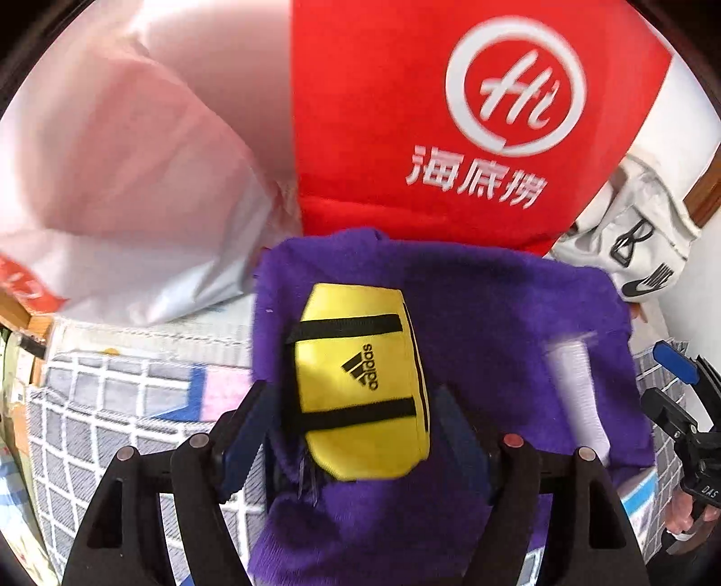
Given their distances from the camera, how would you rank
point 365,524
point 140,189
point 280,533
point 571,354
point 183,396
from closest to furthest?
point 140,189, point 280,533, point 365,524, point 183,396, point 571,354

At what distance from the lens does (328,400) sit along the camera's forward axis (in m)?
0.135

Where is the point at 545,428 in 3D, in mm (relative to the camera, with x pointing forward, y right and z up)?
(157, 141, -86)

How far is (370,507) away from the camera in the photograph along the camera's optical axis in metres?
0.133

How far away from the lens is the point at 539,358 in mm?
186

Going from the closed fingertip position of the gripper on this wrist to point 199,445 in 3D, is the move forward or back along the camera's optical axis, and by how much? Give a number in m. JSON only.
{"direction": "back", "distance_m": 0.064}

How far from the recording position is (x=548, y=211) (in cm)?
16.1

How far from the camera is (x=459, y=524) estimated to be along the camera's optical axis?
126 mm

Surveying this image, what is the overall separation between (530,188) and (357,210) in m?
0.120

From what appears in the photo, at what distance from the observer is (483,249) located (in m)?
0.188

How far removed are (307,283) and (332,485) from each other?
0.396 ft

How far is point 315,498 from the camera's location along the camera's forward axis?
0.125 m

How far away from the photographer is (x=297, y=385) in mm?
137

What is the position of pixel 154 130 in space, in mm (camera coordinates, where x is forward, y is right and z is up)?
(73, -84, 76)

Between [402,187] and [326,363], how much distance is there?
0.113m

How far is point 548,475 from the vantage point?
0.057m

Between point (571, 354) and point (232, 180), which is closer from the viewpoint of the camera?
point (232, 180)

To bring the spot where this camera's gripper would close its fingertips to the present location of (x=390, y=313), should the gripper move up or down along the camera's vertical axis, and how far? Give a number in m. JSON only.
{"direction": "up", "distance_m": 0.034}

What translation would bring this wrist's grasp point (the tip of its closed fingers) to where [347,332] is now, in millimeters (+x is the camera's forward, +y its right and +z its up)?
(19, -5, 24)

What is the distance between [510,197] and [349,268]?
121mm

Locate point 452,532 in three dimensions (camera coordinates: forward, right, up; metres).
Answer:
(0.123, 0.059, -0.134)

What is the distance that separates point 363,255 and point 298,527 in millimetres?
162

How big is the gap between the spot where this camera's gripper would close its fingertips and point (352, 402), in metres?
0.011

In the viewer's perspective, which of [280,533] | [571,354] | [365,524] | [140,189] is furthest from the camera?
[571,354]

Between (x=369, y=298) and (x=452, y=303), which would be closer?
(x=369, y=298)

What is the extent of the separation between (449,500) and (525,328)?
5.65 inches

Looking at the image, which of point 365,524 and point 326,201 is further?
point 326,201
